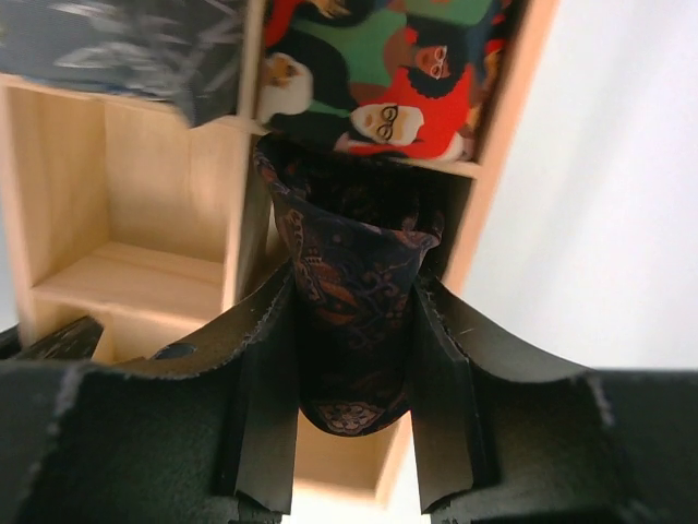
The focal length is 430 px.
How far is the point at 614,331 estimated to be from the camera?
247 millimetres

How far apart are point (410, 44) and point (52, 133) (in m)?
0.15

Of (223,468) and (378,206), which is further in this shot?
(378,206)

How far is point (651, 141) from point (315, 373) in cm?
21.0

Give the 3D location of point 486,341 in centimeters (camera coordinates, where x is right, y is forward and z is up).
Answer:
(2.5, 8.2, -1.5)

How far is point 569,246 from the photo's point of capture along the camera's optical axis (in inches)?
9.13

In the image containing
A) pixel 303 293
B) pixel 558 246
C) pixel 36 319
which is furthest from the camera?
pixel 558 246

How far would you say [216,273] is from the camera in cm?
21.3

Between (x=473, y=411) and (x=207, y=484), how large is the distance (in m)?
0.04

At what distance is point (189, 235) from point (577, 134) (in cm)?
19.9

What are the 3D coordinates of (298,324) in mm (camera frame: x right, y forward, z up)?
(-15, 122, -17)

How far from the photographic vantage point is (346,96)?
117mm

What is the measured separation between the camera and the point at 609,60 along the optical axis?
20.8 centimetres

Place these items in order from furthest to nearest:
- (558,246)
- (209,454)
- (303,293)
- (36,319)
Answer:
1. (558,246)
2. (36,319)
3. (303,293)
4. (209,454)

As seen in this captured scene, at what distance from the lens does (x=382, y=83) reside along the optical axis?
115mm

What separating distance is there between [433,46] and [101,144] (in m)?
0.17

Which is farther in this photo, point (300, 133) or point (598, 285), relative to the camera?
point (598, 285)

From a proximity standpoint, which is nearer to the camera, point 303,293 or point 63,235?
point 303,293

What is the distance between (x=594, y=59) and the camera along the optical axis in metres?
0.21

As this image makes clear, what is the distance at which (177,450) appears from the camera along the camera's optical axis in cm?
5.1

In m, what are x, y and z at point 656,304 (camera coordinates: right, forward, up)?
(0.171, 0.243, -0.023)

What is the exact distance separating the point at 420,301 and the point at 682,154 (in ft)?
0.66

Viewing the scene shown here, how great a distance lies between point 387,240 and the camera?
0.10 meters
